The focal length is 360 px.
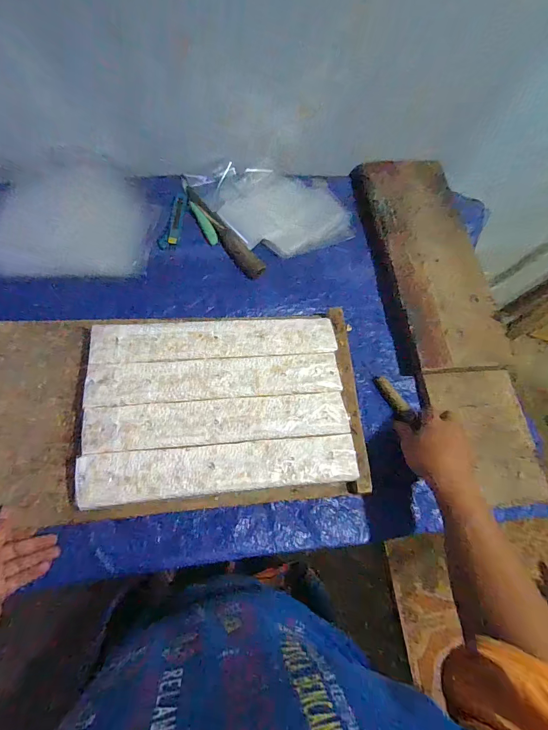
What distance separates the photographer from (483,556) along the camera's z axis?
0.409 m

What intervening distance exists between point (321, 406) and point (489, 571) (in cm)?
26.7

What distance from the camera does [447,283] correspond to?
2.168 feet

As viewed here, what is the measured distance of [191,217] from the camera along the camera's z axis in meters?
0.675

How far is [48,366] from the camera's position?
520 millimetres

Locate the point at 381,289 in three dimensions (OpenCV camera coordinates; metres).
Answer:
(0.203, -0.144, 0.677)

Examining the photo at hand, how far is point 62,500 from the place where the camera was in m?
0.460

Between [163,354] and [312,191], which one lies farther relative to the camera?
[312,191]

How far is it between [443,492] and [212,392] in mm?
330

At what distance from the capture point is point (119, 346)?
1.689ft

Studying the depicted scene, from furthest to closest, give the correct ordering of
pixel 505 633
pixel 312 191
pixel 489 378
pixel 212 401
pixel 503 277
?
pixel 503 277
pixel 312 191
pixel 489 378
pixel 212 401
pixel 505 633

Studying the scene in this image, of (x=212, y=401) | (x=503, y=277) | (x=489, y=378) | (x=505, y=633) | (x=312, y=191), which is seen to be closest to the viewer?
(x=505, y=633)

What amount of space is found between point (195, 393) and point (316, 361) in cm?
19.1

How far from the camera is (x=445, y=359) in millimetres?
606

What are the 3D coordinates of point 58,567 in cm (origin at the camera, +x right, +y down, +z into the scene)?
(-27.6, 25.9, 45.3)

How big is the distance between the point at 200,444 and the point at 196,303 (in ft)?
0.877

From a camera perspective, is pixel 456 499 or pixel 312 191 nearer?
pixel 456 499

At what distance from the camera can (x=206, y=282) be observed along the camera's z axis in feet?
2.113

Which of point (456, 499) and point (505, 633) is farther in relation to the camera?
point (456, 499)

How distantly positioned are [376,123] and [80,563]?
0.944 meters

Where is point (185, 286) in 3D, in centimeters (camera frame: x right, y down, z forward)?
(-16.1, -14.1, 63.6)

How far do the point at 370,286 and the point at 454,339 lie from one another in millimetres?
176

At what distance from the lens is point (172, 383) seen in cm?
50.8
